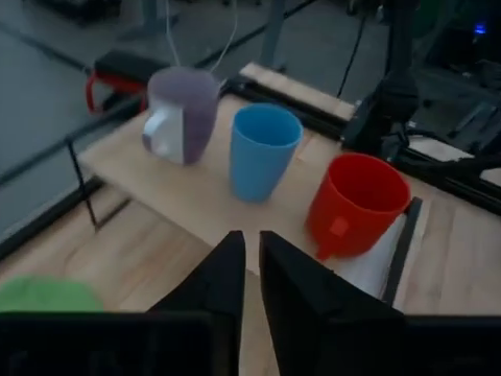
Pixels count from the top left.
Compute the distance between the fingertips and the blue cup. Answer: ~30.8 centimeters
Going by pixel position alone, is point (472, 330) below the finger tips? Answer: yes
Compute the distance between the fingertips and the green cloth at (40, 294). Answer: ~43.8 centimeters
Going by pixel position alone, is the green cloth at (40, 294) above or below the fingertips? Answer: below
